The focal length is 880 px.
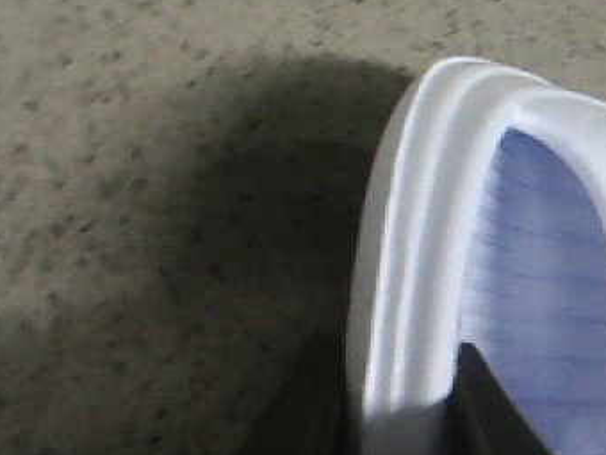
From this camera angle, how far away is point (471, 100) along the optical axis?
0.128m

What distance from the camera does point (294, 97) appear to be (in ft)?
0.580

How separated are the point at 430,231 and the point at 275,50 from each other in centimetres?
8.0

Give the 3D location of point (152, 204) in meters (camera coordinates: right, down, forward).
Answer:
(-0.025, -0.004, 0.154)

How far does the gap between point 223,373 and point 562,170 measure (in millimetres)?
68

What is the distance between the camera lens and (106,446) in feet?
0.471

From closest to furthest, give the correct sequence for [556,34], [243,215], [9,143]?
[9,143] < [243,215] < [556,34]

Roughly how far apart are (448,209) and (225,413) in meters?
0.065

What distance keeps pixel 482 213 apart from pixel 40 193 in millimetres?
71

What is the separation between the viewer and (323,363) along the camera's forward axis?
0.347ft

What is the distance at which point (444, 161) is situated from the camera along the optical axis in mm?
115

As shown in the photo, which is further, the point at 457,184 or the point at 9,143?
the point at 9,143

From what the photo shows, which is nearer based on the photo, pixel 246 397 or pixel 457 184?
pixel 457 184

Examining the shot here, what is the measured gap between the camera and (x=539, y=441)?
89mm

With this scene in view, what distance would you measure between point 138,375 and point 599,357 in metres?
0.075

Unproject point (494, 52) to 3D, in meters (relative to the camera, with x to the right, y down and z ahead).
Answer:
(0.049, -0.045, 0.221)

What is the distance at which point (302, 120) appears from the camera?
0.177 meters

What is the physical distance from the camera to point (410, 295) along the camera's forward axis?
103 millimetres

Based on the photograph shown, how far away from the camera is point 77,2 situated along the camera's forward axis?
151 mm

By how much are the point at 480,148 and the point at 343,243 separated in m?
0.063

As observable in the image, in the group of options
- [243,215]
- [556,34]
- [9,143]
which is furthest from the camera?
[556,34]

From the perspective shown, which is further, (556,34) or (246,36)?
(556,34)

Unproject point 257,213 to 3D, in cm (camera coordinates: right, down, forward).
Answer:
(-0.8, -0.3, 16.7)
